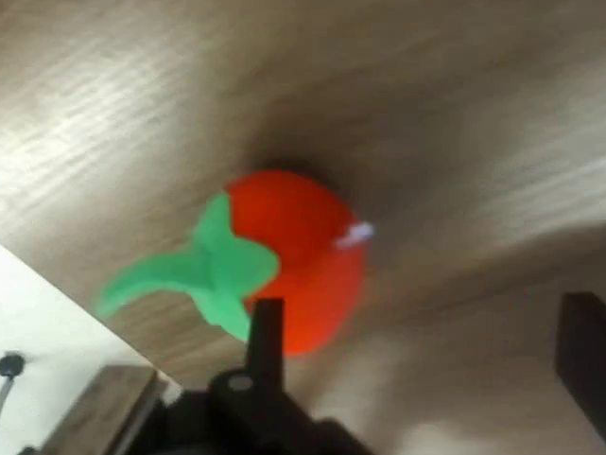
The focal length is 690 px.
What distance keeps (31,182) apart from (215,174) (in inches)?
2.67

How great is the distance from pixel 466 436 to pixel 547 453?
36 mm

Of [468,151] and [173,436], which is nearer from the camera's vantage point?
[173,436]

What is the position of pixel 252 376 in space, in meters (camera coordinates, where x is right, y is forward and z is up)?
(-0.009, 0.123, -0.027)

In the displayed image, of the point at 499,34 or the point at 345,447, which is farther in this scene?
the point at 499,34

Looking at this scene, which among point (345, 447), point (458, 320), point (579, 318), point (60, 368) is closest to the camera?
point (345, 447)

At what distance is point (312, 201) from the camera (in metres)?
0.188

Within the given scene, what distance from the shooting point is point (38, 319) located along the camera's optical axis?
59.88 inches

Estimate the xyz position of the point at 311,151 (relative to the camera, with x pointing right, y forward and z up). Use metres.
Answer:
(0.003, 0.208, 0.023)

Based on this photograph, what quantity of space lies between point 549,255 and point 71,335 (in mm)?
1472

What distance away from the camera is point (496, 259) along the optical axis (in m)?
0.226

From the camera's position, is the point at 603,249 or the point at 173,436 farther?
the point at 603,249

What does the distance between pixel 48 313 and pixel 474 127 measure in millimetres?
1448

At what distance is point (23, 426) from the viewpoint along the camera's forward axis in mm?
1915

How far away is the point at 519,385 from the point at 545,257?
0.237 ft

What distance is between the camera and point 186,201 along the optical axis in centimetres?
23.5

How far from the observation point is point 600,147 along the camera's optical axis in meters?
0.188

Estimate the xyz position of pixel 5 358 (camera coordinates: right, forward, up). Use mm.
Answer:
(-708, 1649, -314)

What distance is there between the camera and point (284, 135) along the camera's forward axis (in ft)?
0.677

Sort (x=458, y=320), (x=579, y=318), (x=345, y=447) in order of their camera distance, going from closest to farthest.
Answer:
1. (x=345, y=447)
2. (x=579, y=318)
3. (x=458, y=320)

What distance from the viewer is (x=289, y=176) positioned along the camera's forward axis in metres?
0.195

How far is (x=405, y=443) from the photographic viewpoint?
316 millimetres

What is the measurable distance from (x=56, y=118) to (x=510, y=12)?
138mm
